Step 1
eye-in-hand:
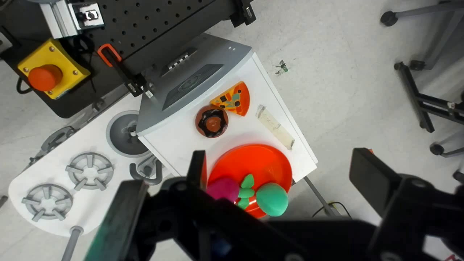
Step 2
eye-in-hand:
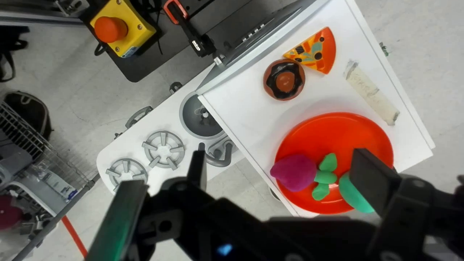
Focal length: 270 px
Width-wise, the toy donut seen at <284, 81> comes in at 58 millimetres.
